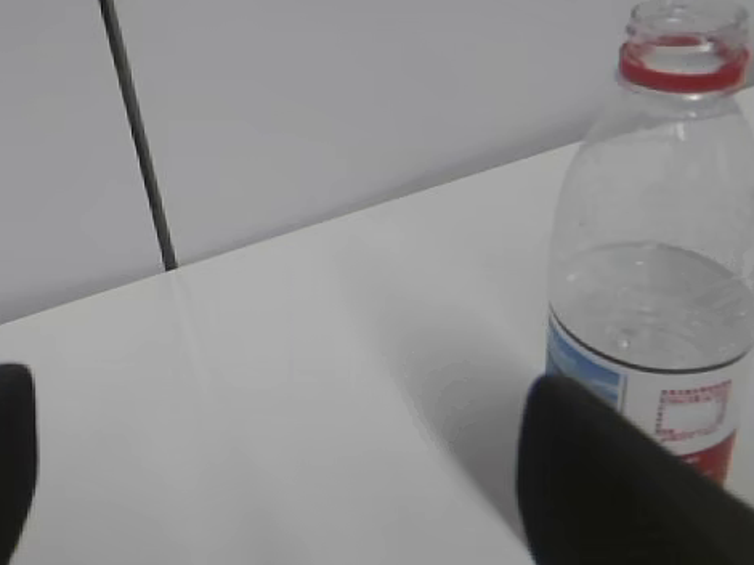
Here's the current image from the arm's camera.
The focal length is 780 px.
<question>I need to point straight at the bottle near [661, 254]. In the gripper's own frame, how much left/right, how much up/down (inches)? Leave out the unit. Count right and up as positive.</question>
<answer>4.6, -1.2</answer>
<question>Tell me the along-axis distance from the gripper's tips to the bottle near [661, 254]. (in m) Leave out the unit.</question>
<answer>0.125</answer>
